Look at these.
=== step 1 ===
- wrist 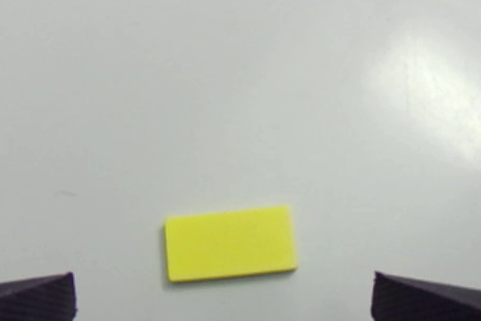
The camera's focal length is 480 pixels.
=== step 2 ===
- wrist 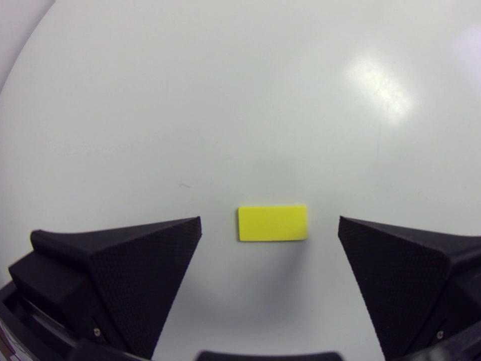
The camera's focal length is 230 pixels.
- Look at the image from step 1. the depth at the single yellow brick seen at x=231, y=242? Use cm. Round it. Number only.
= 16
